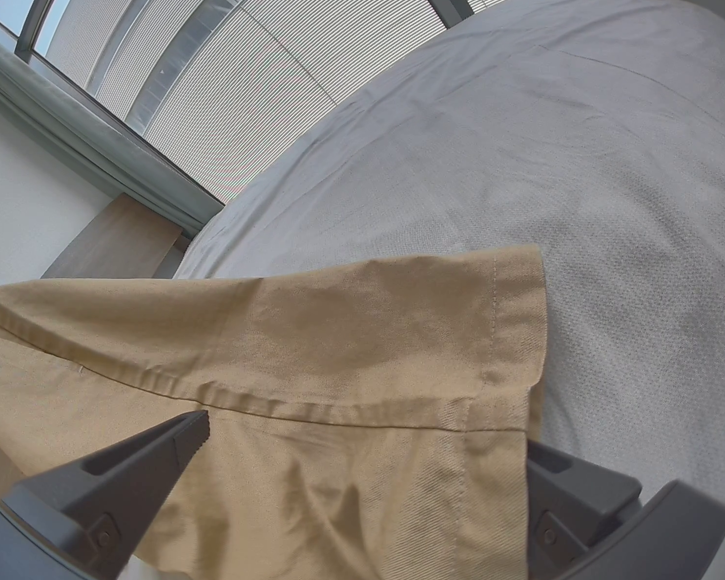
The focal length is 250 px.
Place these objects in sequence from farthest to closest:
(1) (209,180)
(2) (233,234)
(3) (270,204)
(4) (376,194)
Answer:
(1) (209,180) > (2) (233,234) > (3) (270,204) > (4) (376,194)

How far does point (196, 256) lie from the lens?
836 mm

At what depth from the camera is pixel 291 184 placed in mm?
493

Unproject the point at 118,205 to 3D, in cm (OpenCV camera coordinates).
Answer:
(-117.1, -41.6, 84.1)

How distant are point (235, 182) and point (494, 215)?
1.28m

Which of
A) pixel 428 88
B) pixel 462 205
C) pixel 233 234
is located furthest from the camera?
pixel 233 234

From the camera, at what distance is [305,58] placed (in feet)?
2.52

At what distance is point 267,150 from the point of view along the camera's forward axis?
1.01 meters

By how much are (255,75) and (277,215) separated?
863 millimetres

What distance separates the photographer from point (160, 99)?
0.73 m

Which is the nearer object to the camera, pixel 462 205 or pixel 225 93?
pixel 462 205

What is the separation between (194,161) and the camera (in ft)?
3.22

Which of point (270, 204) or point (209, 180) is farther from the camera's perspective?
point (209, 180)

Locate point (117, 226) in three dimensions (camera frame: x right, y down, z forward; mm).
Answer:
(-1117, -298, 811)

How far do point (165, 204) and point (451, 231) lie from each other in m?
1.36

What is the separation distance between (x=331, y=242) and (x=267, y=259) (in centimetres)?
13.5

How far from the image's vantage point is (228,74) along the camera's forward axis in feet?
2.45

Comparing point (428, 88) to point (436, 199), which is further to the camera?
point (428, 88)

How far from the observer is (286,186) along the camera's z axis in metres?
0.51

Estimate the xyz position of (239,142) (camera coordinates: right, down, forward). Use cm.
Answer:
(-54.7, -68.4, 96.5)

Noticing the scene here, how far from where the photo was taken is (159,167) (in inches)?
33.85

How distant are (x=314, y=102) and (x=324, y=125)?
14.45 inches

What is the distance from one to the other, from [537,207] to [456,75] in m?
0.35
